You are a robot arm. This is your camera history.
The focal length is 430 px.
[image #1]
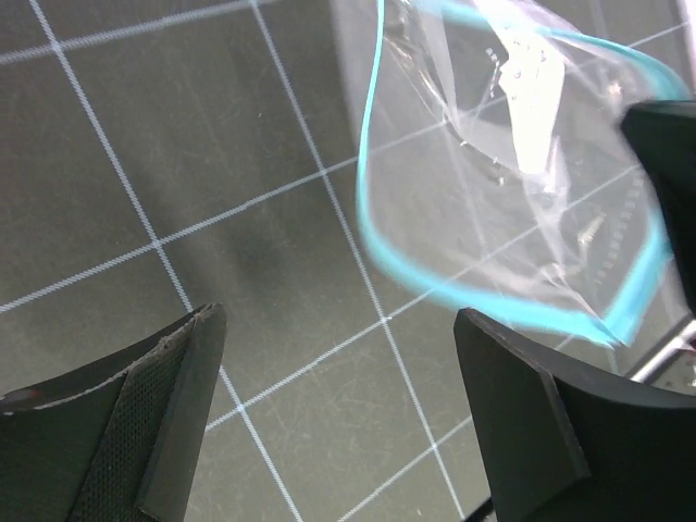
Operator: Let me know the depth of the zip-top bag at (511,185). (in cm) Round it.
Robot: The depth is 35 cm.
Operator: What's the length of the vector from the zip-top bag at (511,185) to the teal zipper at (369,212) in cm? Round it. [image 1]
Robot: They're about 13 cm apart.
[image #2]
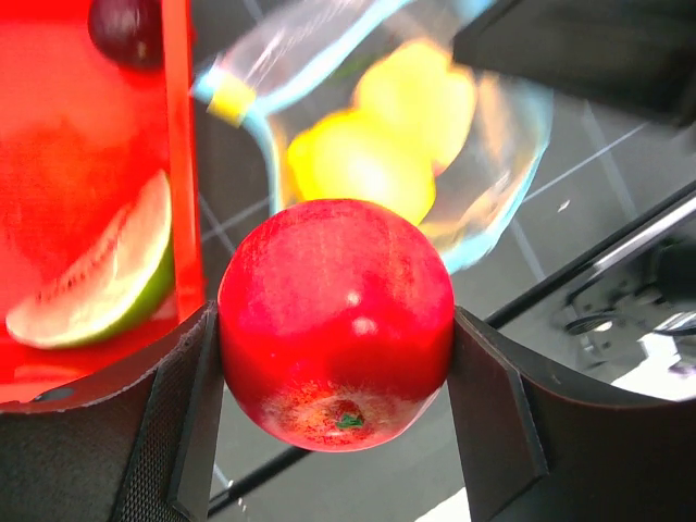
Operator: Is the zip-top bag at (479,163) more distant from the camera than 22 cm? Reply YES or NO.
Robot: YES
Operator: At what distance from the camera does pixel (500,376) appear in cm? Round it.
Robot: Close to 9 cm.
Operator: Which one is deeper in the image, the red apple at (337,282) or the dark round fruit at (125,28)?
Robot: It's the dark round fruit.
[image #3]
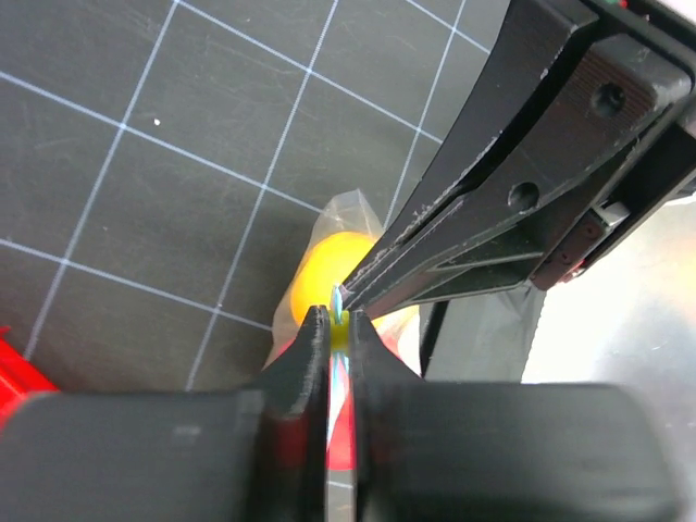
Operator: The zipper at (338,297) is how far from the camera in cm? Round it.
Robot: It's about 15 cm away.
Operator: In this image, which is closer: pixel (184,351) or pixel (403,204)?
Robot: Pixel (184,351), I think.
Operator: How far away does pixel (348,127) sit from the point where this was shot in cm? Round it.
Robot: That's 36 cm.
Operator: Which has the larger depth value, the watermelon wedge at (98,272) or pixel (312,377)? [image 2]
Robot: That would be the watermelon wedge at (98,272).
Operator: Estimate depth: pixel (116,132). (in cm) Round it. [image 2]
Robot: Pixel (116,132) sits about 31 cm away.
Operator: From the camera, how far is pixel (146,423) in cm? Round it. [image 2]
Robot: 8 cm.
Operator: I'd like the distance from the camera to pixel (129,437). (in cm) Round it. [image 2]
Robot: Maybe 7 cm.
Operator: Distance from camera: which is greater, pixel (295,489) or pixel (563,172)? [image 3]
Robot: Pixel (563,172) sits farther back.
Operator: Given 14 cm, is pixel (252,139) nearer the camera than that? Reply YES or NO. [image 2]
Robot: NO
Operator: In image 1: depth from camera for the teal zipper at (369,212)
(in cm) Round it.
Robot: It's about 29 cm away.
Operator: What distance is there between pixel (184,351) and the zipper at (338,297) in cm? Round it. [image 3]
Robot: roughly 22 cm
